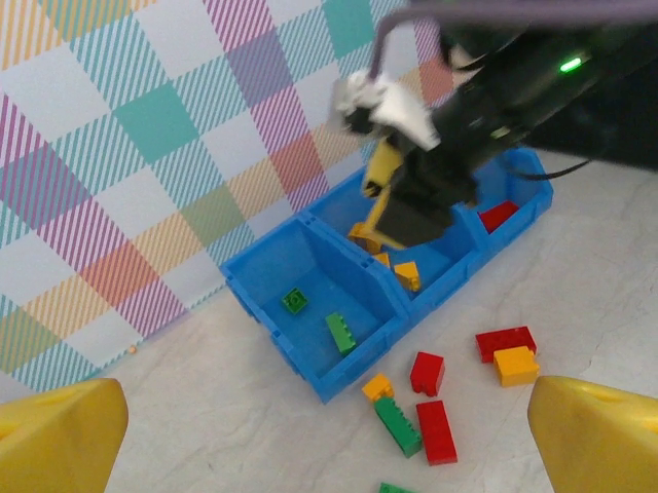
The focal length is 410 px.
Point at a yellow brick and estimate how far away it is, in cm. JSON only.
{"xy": [517, 367], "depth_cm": 46.2}
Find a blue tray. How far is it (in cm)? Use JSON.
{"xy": [309, 256], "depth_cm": 67.2}
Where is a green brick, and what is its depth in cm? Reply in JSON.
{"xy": [401, 428], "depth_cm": 44.9}
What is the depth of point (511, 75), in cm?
25.3
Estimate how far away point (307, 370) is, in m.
0.476
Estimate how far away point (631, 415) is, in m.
0.070
